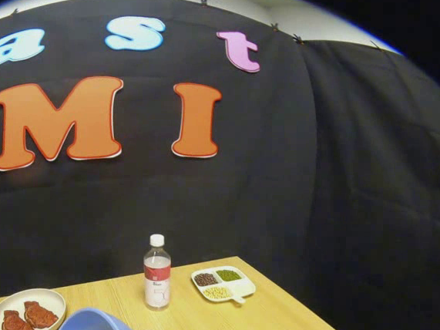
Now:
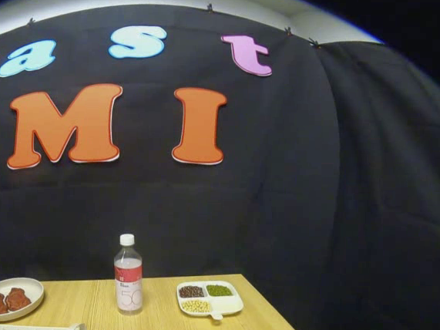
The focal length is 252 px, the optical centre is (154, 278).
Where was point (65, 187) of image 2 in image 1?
[64, 187]
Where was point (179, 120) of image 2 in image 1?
[178, 115]
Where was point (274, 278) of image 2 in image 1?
[263, 258]
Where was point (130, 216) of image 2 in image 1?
[133, 212]
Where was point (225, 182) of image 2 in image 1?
[220, 174]
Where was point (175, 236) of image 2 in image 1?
[176, 228]
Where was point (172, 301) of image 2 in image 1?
[192, 291]
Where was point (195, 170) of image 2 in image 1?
[193, 164]
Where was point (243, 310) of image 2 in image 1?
[255, 290]
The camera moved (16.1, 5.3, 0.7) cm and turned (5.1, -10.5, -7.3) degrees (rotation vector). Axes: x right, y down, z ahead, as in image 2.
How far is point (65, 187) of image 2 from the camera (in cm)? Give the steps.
Same point in image 1: (64, 187)
Lens distortion: too large to triangulate
Estimated depth: about 64.0 cm
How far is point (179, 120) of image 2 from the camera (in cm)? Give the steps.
Same point in image 1: (178, 115)
Lens distortion: too large to triangulate
Estimated depth: about 56.8 cm
